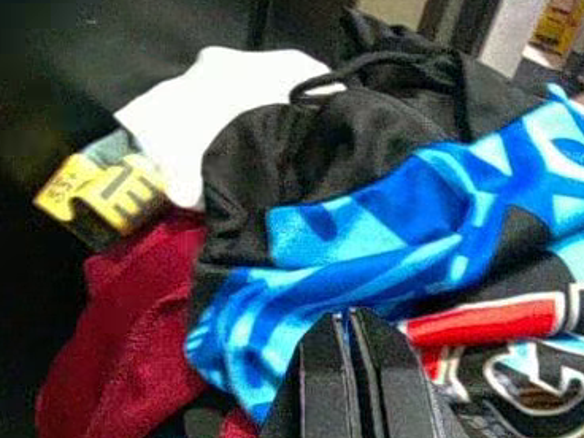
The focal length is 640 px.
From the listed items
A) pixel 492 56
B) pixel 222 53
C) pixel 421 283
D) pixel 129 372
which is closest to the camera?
pixel 421 283

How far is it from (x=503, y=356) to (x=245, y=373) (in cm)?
8.8

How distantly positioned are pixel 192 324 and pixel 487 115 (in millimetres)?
144

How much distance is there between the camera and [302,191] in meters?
0.26

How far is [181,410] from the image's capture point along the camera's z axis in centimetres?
26.3

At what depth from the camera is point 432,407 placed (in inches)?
3.17

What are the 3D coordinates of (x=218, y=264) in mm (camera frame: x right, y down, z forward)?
(-29, 18, 253)

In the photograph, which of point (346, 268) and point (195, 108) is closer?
point (346, 268)

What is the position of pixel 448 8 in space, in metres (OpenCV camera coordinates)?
(0.253, -0.339, 1.073)

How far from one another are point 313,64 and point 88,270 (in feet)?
0.53

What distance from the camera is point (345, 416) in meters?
0.08

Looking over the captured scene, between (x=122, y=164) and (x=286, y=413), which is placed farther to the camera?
(x=122, y=164)

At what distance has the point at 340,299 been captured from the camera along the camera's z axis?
22.1 centimetres

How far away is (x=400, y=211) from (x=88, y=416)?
18.4cm

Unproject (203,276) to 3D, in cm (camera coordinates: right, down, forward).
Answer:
(-3.5, 2.3, 25.1)

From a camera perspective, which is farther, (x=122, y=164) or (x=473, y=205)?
(x=122, y=164)

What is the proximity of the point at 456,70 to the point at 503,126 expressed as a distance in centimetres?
3.4

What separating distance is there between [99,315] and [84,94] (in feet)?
0.37

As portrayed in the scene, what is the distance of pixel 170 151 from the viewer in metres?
0.30

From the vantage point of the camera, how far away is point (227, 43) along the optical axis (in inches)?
15.14

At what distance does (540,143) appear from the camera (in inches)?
10.04

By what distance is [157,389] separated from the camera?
263 millimetres

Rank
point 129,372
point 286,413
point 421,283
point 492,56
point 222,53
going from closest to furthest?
point 286,413, point 421,283, point 129,372, point 222,53, point 492,56
